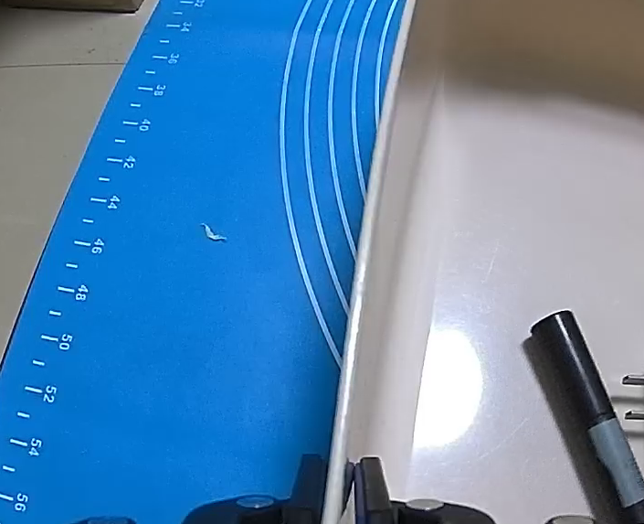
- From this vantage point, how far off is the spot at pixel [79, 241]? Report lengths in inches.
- 10.2 inches
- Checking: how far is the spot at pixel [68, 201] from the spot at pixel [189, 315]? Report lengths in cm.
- 7.6 centimeters
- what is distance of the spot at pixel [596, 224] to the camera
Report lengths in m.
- 0.264 meters
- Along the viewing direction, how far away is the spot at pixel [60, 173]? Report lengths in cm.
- 84.8 centimeters
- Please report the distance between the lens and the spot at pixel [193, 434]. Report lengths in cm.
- 22.2 centimeters
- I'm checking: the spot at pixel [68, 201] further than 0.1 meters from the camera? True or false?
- true
